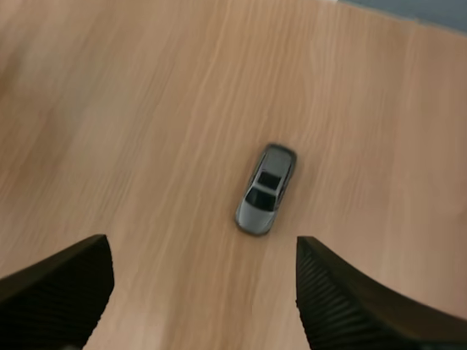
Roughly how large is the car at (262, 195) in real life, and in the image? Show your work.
True span: about 6.5 cm
Edge pixels: (248, 233), (282, 146)
Span in pixels = sqrt((282 - 248)^2 + (233 - 146)^2) = 93 px
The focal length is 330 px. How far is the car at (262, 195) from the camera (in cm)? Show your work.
Distance from the camera = focal length * true span / span in pixels = 330 * 6.5 / 93 = 23.1 cm
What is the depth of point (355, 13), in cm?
29.5
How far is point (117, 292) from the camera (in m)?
0.212
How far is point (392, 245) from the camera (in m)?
0.235
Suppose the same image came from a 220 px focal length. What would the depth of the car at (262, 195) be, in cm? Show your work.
Distance from the camera = focal length * true span / span in pixels = 220 * 6.5 / 93 = 15.4 cm
